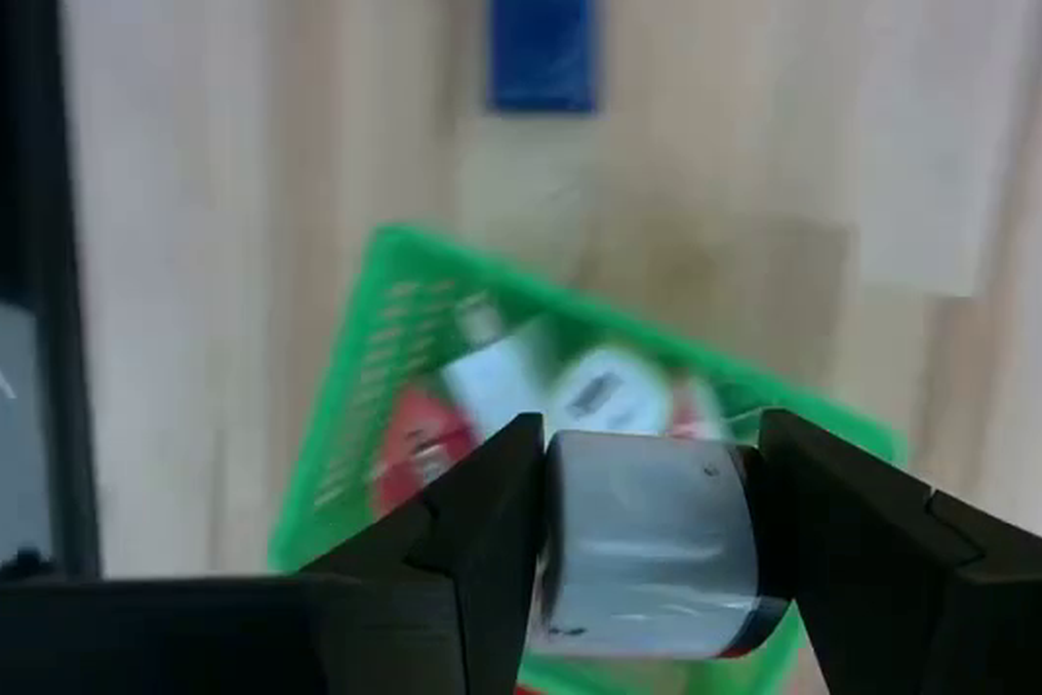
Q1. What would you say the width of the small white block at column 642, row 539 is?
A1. ~1.1 inches

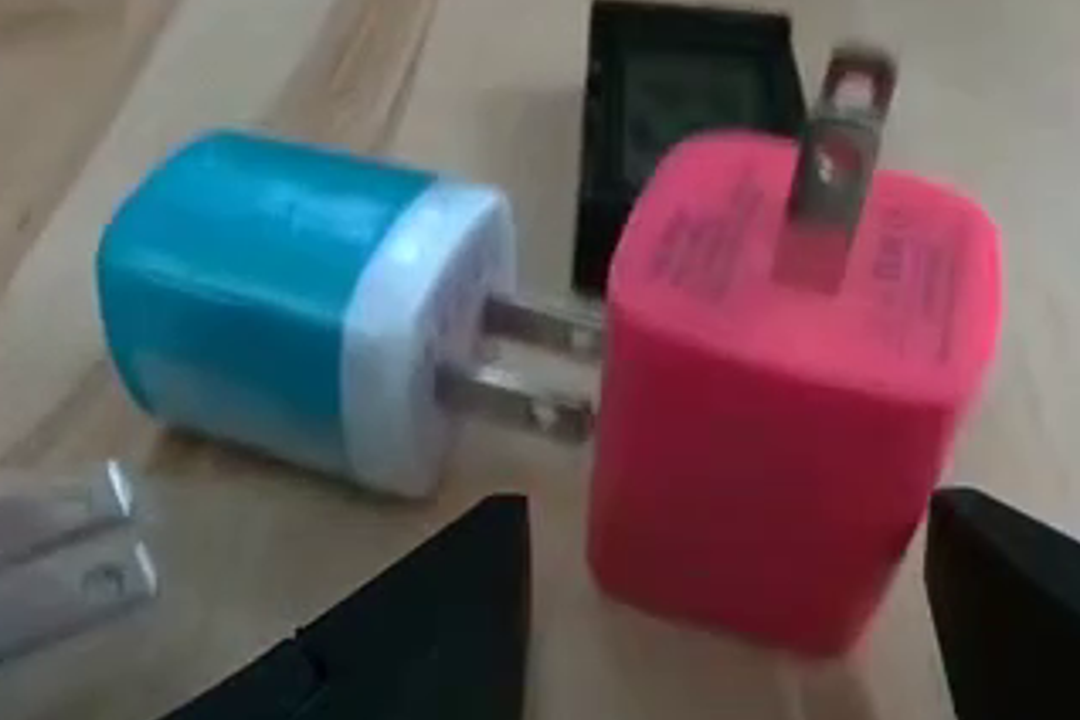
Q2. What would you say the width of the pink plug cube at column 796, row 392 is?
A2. ~1.2 inches

